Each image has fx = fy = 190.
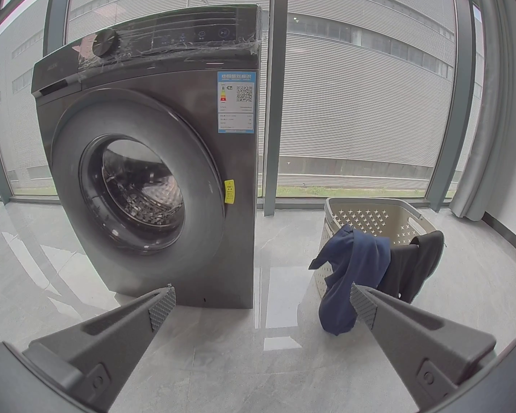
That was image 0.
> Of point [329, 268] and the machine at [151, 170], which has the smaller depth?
machine at [151, 170]
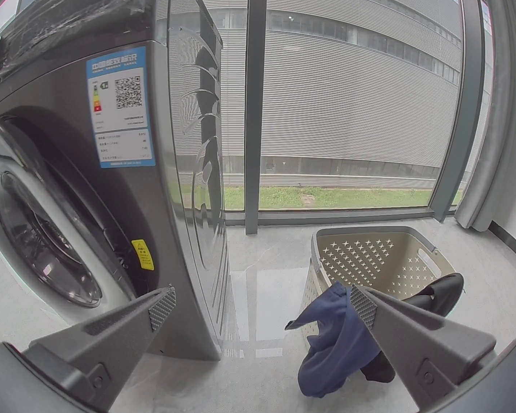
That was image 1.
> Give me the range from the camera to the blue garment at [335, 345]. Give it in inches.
10.9
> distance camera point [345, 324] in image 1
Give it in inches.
10.7
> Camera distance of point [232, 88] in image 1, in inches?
29.4
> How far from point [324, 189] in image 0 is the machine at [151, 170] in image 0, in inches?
45.2
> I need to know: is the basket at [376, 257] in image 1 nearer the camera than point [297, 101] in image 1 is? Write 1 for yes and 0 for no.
1
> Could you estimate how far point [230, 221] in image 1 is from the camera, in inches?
42.0
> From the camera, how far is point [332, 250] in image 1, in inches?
21.1
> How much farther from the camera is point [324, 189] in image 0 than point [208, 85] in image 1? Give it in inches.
39.0
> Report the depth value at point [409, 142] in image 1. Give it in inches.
37.9
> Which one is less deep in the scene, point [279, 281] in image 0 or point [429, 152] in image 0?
point [279, 281] in image 0
